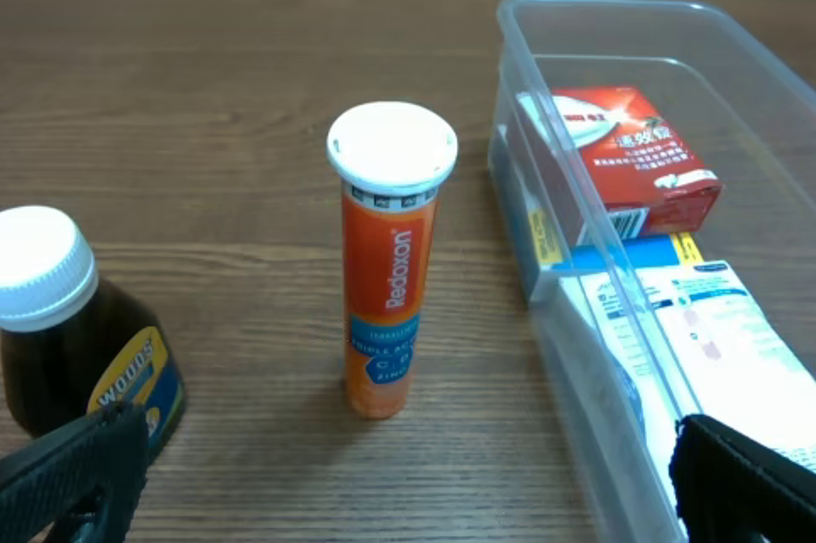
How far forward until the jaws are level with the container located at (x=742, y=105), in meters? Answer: 0.236 meters
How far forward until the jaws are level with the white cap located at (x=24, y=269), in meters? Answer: 0.049 meters
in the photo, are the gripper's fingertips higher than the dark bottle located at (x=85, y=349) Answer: no
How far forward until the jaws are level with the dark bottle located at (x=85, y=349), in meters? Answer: 0.058 meters
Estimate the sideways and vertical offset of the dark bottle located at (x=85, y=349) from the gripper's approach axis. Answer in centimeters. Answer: left by 9.3 centimeters, down by 2.6 centimeters
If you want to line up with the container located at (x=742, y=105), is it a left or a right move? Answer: right
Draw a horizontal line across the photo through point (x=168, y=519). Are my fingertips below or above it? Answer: above
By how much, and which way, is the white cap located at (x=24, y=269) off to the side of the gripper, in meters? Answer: left by 0.095 meters
